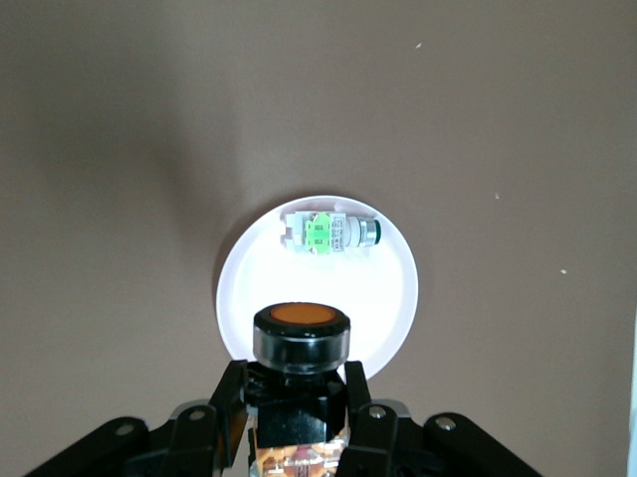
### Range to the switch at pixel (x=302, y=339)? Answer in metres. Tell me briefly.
0.125 meters or so.

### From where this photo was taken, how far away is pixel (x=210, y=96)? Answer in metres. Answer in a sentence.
It's 0.306 meters away.

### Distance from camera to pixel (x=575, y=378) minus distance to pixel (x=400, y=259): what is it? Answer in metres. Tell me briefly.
Roughly 0.095 meters farther from the camera.

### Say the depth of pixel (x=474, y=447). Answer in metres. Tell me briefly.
0.097 meters, roughly.

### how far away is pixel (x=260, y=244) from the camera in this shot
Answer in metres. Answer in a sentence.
The depth is 0.328 meters.

